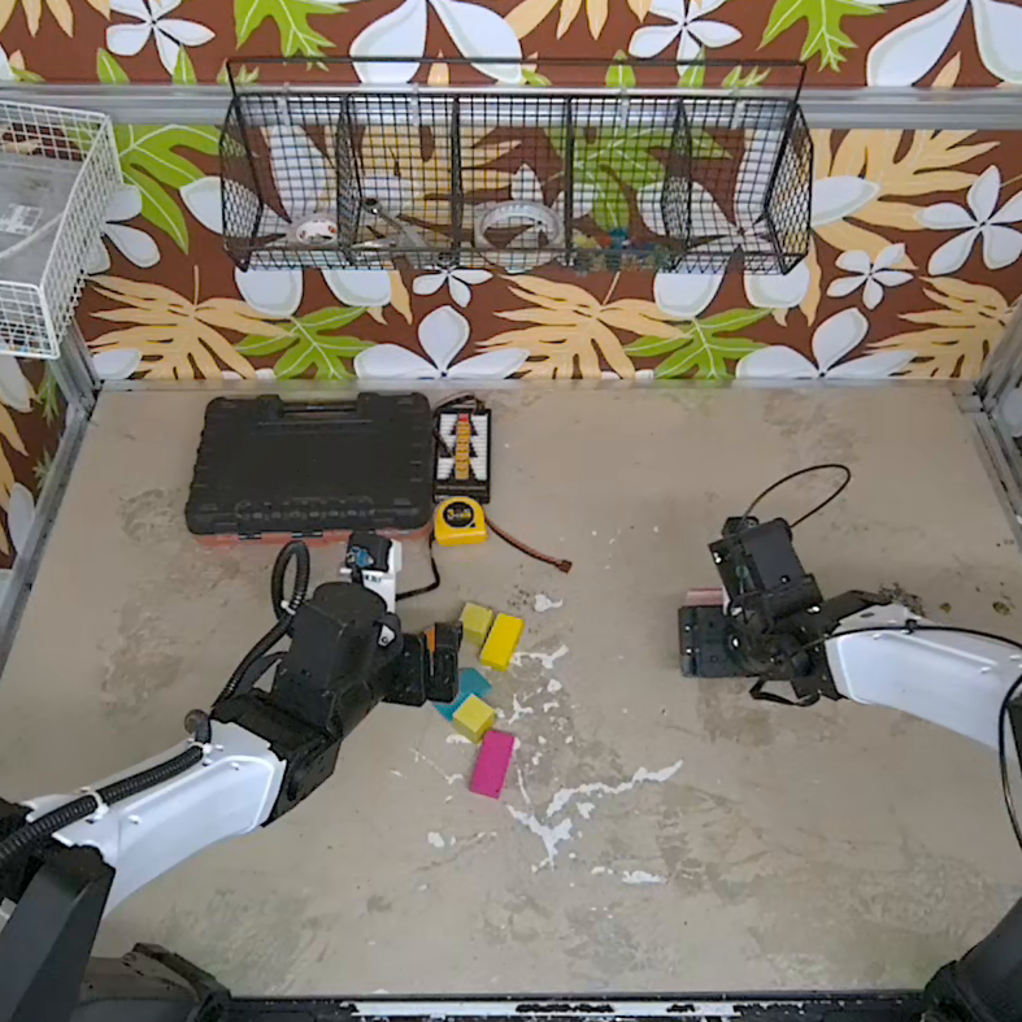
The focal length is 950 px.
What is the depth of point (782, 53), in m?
0.923
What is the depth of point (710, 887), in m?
0.845
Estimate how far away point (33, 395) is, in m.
1.151
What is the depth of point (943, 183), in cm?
104.4
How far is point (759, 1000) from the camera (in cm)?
79.2
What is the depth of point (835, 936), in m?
0.822
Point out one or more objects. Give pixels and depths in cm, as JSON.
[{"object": "yellow wood block", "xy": [498, 653], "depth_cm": 97.6}, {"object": "black wire basket", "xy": [391, 164], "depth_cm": 100.7}, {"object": "black and red tool case", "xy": [268, 468], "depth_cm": 109.7}, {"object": "yellow tape measure", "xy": [459, 520], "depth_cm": 106.8}]
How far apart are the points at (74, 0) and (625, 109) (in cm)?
52.8
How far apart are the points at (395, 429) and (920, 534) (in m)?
0.619
